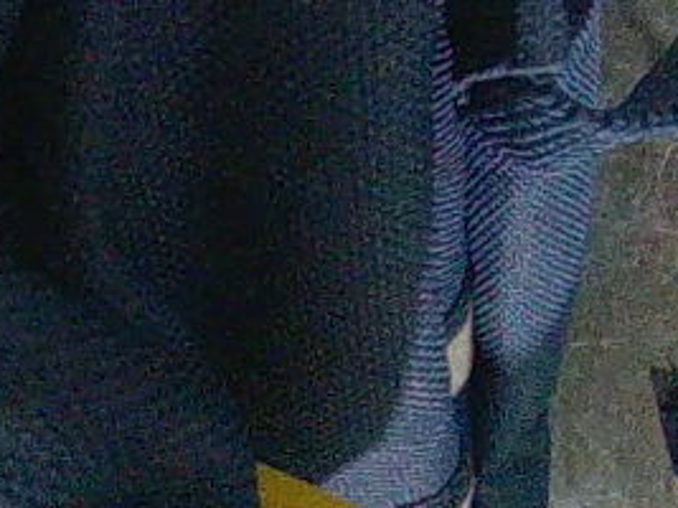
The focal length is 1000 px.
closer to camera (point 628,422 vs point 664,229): point 664,229
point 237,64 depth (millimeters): 90
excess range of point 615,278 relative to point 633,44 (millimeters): 46
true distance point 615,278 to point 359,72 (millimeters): 259
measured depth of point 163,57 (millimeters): 86
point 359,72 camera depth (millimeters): 93
